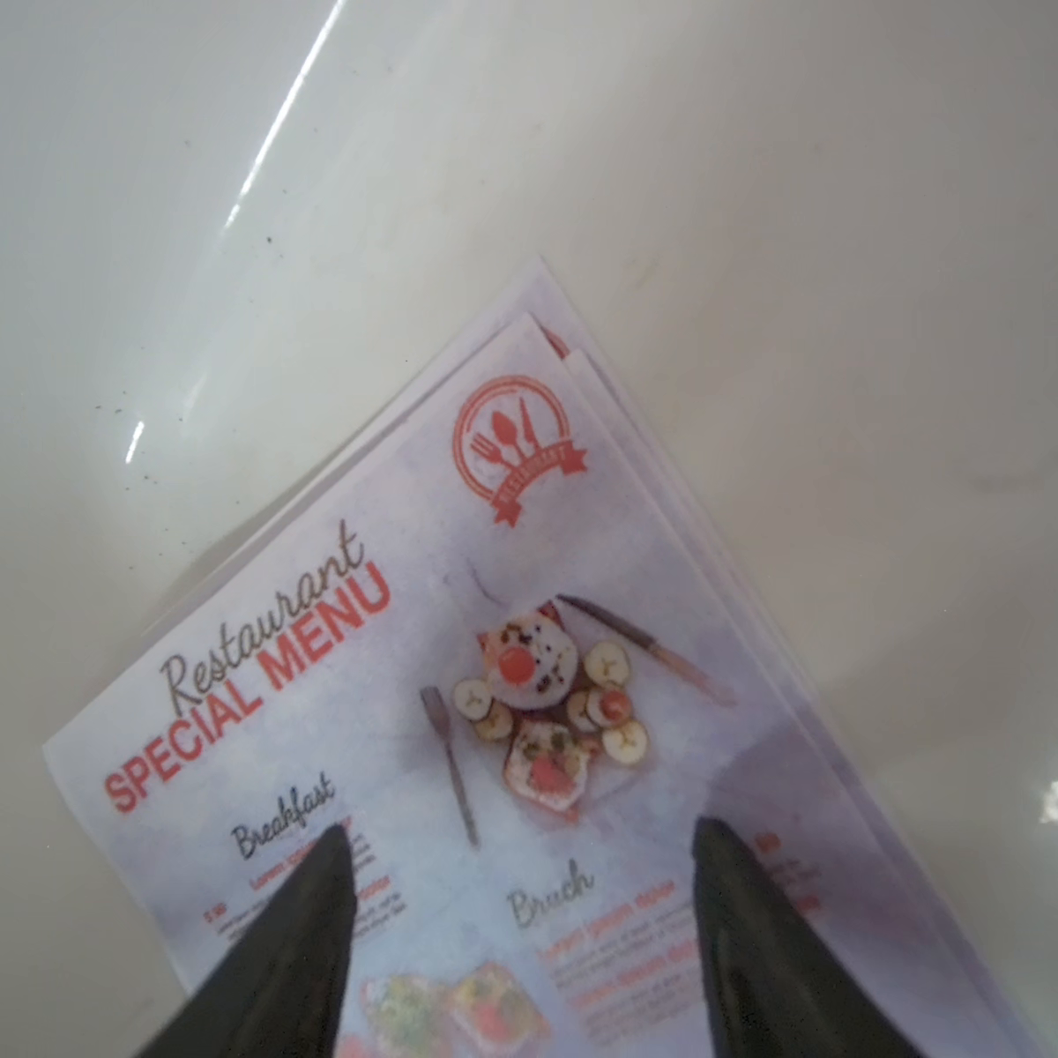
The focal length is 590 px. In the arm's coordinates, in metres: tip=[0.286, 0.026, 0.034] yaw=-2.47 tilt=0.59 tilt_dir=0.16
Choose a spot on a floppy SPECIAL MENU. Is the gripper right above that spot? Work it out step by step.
Floppy SPECIAL MENU: at (479, 666)
Going straight down, the gripper lands at: (571, 810)
Gap right in the picture ≈ -0.020 m
Gap up in the picture ≈ 0.022 m
Picture right, in the arm's axes = (cos(yaw), sin(yaw)) = (cos(-2.47), sin(-2.47)) = (-0.783, -0.622)
Picture up, in the arm's axes = (-sin(yaw), cos(yaw)) = (0.622, -0.783)
Move = gap right × picture right + gap up × picture up = -0.020 × (-0.783, -0.622) + 0.022 × (0.622, -0.783) = (0.029, -0.005) m
Goal = tip + move = (0.286, 0.026) + (0.029, -0.005) = (0.315, 0.021) m
Length of the move = √(0.029² + (-0.005)²) = 0.029 m
Lined up (within 0.02 m)? 0.029 ≥ 0.02, so no
